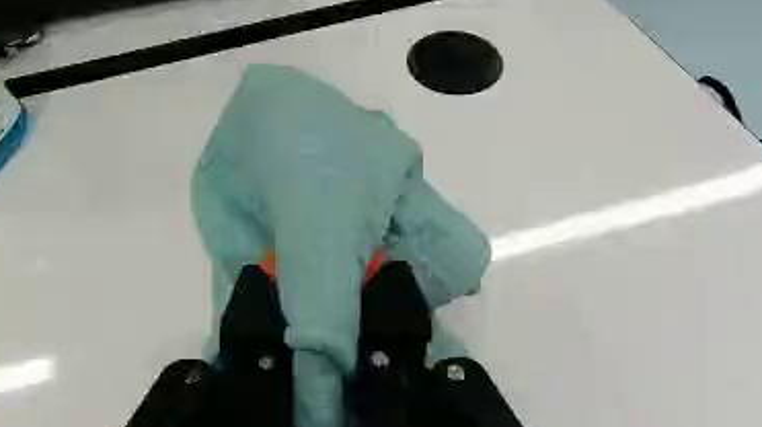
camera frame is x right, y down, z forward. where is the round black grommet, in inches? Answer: (5.0, -3.8, 18.6)
